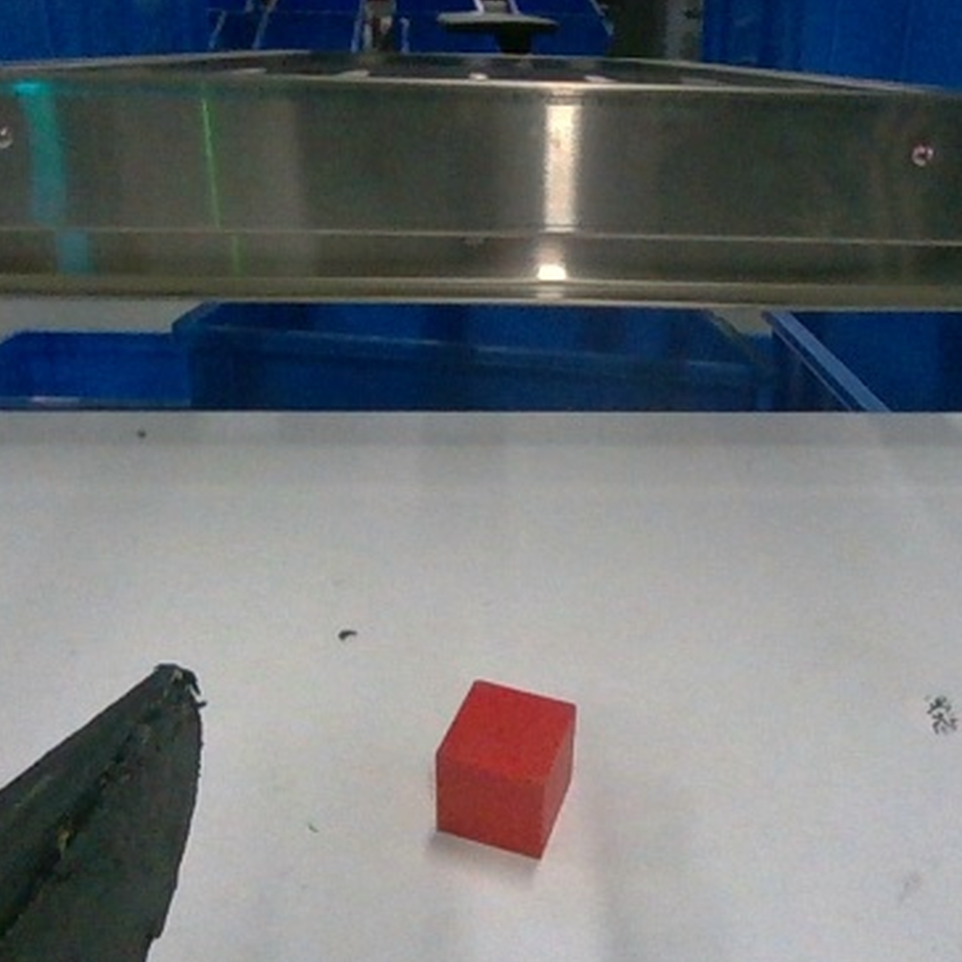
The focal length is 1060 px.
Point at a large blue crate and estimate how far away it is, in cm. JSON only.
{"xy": [260, 355], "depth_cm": 81.8}
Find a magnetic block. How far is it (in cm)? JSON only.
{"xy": [506, 754], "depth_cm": 31.7}
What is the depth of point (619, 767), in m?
0.355
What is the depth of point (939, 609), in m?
0.439
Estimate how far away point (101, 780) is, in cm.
8.1
